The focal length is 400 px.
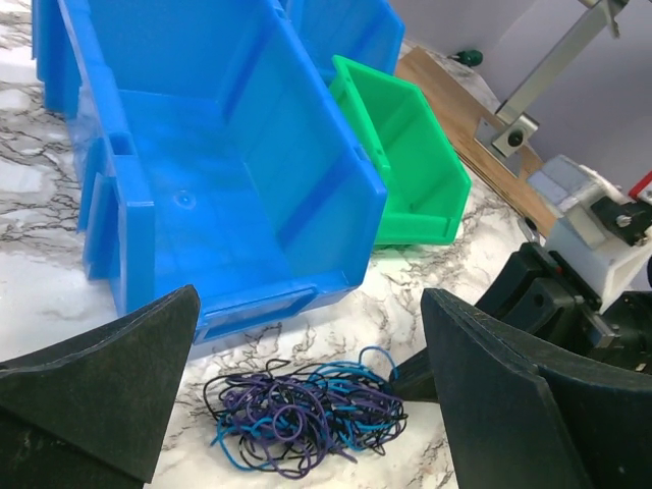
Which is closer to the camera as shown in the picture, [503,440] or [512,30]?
[503,440]

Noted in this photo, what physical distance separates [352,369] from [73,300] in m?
0.182

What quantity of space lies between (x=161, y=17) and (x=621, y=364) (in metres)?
0.377

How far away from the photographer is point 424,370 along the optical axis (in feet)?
0.839

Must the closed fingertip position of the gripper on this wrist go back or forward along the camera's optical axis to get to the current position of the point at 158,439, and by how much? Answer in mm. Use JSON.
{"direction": "back", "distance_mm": 38}

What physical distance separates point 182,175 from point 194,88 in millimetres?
92

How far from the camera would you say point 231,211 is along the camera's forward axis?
314mm

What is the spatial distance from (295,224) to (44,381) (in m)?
0.239

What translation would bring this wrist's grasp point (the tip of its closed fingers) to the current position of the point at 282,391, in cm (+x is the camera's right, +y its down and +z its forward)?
(-2.2, 6.9, 9.7)

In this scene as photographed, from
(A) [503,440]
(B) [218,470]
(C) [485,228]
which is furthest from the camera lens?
(C) [485,228]

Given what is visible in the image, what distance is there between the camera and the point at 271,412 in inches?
9.34

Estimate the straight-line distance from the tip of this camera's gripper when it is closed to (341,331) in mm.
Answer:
173

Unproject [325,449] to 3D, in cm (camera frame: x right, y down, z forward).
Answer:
(-0.2, 12.6, 24.9)

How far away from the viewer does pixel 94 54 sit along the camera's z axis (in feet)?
0.587

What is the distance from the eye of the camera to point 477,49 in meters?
0.875

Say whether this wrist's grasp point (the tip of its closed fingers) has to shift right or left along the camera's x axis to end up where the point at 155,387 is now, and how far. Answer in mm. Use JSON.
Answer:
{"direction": "left", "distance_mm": 41}

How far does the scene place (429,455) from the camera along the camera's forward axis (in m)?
0.298

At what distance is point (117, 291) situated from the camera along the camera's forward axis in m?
0.213

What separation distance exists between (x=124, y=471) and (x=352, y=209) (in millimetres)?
190

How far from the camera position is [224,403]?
0.239 meters

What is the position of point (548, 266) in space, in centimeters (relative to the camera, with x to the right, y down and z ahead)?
(12.9, 1.0, 23.2)

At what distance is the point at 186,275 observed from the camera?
26.7 cm

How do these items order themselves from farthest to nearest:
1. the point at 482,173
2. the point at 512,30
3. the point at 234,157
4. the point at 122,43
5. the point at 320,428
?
the point at 512,30 → the point at 482,173 → the point at 234,157 → the point at 122,43 → the point at 320,428

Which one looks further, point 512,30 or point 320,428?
point 512,30

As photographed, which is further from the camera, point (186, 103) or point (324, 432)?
point (186, 103)

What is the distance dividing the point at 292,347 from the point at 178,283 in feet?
0.296

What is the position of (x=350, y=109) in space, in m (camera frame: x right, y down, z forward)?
(0.020, -0.127, 0.362)
